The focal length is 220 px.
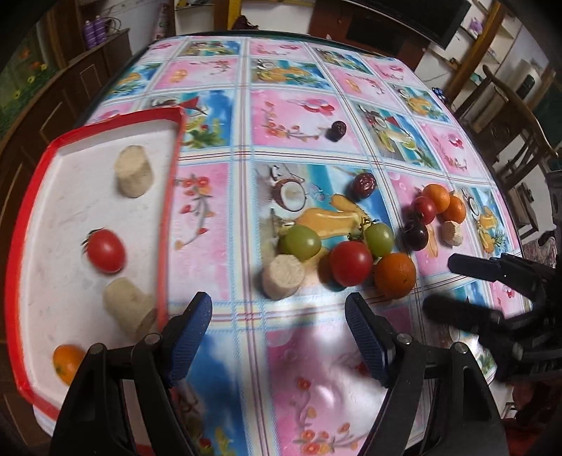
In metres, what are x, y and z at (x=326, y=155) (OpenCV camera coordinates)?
(0.049, -0.084, 0.207)

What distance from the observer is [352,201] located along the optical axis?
189mm

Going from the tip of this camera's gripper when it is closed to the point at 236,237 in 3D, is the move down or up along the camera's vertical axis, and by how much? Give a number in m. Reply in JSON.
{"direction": "up", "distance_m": 0.034}

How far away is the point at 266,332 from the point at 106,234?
0.131 m

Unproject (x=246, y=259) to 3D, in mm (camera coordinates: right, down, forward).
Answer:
(-23, 16, 153)

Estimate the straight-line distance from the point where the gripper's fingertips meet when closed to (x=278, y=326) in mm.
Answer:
27

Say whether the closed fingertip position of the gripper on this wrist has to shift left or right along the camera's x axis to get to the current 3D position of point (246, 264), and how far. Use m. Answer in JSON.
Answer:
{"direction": "left", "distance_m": 0.023}

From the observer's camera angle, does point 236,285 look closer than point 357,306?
No

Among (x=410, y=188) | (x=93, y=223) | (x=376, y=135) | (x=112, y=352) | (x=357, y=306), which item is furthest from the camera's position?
(x=376, y=135)

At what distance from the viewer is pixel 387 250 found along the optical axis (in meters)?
0.155

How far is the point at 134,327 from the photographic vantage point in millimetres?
98

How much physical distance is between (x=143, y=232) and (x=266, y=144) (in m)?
0.139

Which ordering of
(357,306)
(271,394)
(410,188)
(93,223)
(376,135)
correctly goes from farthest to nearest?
(376,135) > (410,188) > (93,223) > (271,394) > (357,306)

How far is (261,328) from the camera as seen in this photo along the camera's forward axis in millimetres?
136

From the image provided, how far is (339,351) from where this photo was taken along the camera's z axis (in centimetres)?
13.7

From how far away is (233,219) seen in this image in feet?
0.539

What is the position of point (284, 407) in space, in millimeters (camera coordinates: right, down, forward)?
(4, 116, 115)

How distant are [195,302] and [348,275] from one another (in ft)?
0.316

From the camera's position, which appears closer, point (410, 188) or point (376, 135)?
point (410, 188)

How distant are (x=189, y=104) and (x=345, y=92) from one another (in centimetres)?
23.4

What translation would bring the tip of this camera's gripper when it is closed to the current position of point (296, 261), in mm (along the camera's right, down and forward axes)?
(11, -20, 1)

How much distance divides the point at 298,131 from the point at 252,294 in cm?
17.4

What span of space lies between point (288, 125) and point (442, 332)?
269mm

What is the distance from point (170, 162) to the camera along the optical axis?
6.87 inches

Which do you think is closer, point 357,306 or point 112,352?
point 112,352

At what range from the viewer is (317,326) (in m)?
0.142

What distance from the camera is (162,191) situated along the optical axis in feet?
0.532
